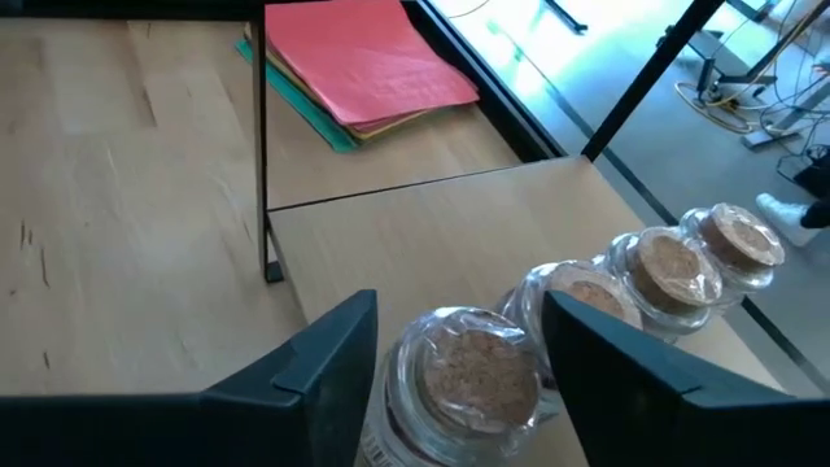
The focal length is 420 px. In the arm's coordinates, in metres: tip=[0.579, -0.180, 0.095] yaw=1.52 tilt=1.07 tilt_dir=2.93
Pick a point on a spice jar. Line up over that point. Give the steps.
Spice jar: pixel (742, 244)
Going straight down, the gripper lands at: (463, 306)
Offset right in the picture ≈ 0.110 m
Offset up in the picture ≈ 0.042 m
Picture right, in the arm's axes = (cos(yaw), sin(yaw)) = (cos(1.52), sin(1.52)) = (0.051, 0.999)
Picture up, in the arm's axes = (-sin(yaw), cos(yaw)) = (-0.999, 0.051)
Move = offset right · picture right + offset up · picture up = 0.110 · (0.051, 0.999) + 0.042 · (-0.999, 0.051) = (-0.036, 0.112) m
Goal = tip + move = (0.579, -0.180) + (-0.036, 0.112) = (0.543, -0.068) m
Distance to move = √((-0.036)² + 0.112²) = 0.118 m
Lined up before moving (within 0.02 m)? 0.118 ≥ 0.02, so no
